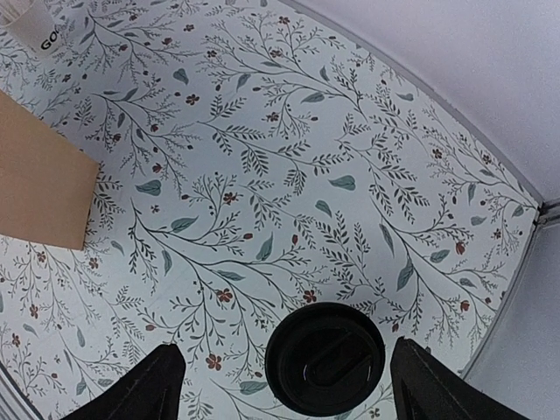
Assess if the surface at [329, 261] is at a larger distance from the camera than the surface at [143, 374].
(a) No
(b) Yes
b
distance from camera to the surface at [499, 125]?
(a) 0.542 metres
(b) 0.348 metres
b
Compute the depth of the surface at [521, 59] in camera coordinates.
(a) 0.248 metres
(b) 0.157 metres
a
